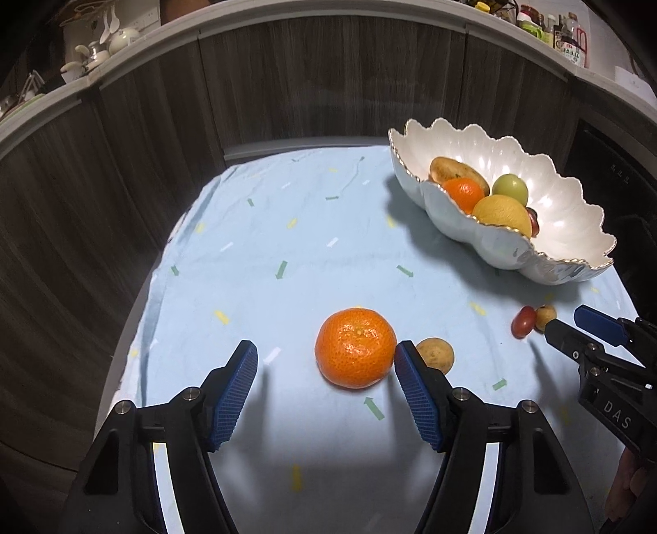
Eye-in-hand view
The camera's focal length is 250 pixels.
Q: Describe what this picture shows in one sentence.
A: Black gripper jaws with blue pads are open around an orange citrus fruit on a light blue cloth, with a scalloped white bowl of fruit and dark wood-grain cabinets behind.
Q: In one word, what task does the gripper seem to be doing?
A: Grasping
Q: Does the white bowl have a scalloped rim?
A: Yes, the bowl's rim is scalloped.
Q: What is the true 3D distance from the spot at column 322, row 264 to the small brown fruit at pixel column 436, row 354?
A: 110 mm.
